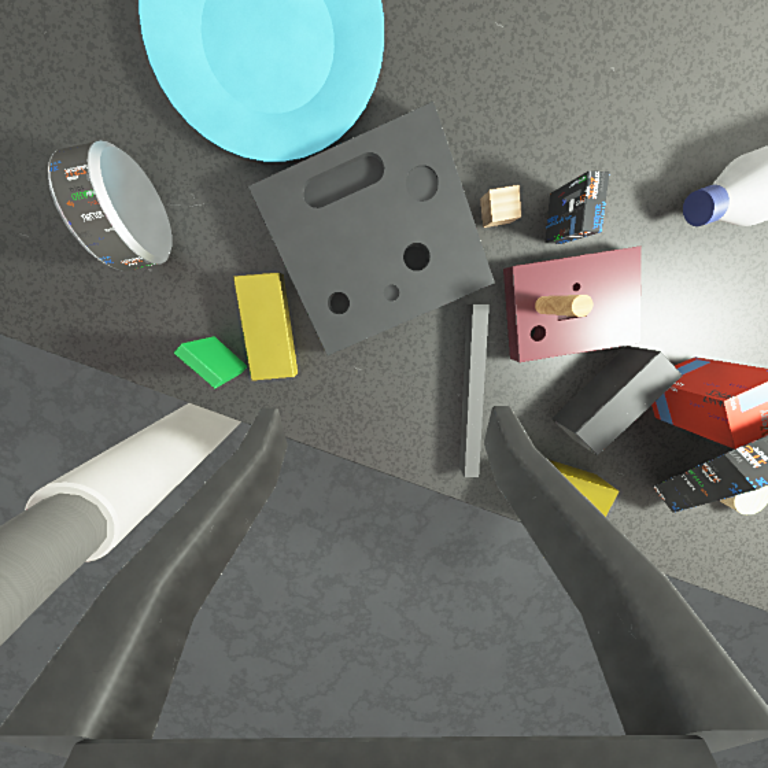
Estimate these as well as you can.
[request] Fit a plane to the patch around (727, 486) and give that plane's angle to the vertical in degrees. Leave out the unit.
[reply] 0
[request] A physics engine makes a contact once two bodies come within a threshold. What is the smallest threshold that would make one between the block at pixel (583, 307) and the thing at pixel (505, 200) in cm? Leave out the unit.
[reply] 3.9
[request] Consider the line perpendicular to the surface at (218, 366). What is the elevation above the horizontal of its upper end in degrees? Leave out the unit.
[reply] 1
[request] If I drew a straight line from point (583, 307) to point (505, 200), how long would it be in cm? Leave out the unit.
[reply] 11.4
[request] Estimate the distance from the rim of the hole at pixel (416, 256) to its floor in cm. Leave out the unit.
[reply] 2.2
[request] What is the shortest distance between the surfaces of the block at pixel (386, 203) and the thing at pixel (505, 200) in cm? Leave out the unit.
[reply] 1.6
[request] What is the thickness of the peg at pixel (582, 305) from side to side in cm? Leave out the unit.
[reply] 1.6
